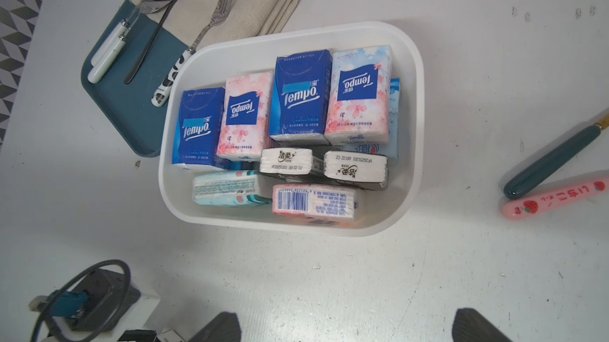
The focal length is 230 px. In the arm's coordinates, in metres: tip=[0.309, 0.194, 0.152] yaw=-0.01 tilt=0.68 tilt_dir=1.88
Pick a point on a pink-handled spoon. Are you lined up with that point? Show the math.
Pink-handled spoon: pixel (534, 205)
Spot straight below the gripper: (366, 264)
Error right in the image ≈ 0.140 m
Error up in the image ≈ 0.051 m
Image right, in the arm's axes = (cos(yaw), sin(yaw)) = (cos(-0.01), sin(-0.01)) = (1.000, -0.010)
Image up, in the arm's axes = (-sin(yaw), cos(yaw)) = (0.010, 1.000)
Move = error right × image right + error up × image up = 0.140 × (1.000, -0.010) + 0.051 × (0.010, 1.000) = (0.141, 0.050) m
New position = tip + move = (0.309, 0.194) + (0.141, 0.050) = (0.450, 0.244) m
Distance to move = √(0.141² + 0.050²) = 0.150 m
Lined up (within 0.02 m)? 0.150 ≥ 0.02, so no
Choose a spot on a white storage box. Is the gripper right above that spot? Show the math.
White storage box: pixel (223, 59)
Spot straight below the gripper: (366, 264)
Error right in the image ≈ -0.138 m
Error up in the image ≈ 0.193 m
Image right, in the arm's axes = (cos(yaw), sin(yaw)) = (cos(-0.01), sin(-0.01)) = (1.000, -0.010)
Image up, in the arm's axes = (-sin(yaw), cos(yaw)) = (0.010, 1.000)
Move = error right × image right + error up × image up = -0.138 × (1.000, -0.010) + 0.193 × (0.010, 1.000) = (-0.136, 0.194) m
New position = tip + move = (0.309, 0.194) + (-0.136, 0.194) = (0.173, 0.388) m
Distance to move = √((-0.136)² + 0.194²) = 0.237 m
Lined up (within 0.02 m)? 0.237 ≥ 0.02, so no
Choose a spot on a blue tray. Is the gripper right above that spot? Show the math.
Blue tray: pixel (123, 100)
Spot straight below the gripper: (366, 264)
Error right in the image ≈ -0.345 m
Error up in the image ≈ 0.201 m
Image right, in the arm's axes = (cos(yaw), sin(yaw)) = (cos(-0.01), sin(-0.01)) = (1.000, -0.010)
Image up, in the arm's axes = (-sin(yaw), cos(yaw)) = (0.010, 1.000)
Move = error right × image right + error up × image up = -0.345 × (1.000, -0.010) + 0.201 × (0.010, 1.000) = (-0.343, 0.204) m
New position = tip + move = (0.309, 0.194) + (-0.343, 0.204) = (-0.034, 0.398) m
Distance to move = √((-0.343)² + 0.204²) = 0.399 m
Lined up (within 0.02 m)? 0.399 ≥ 0.02, so no
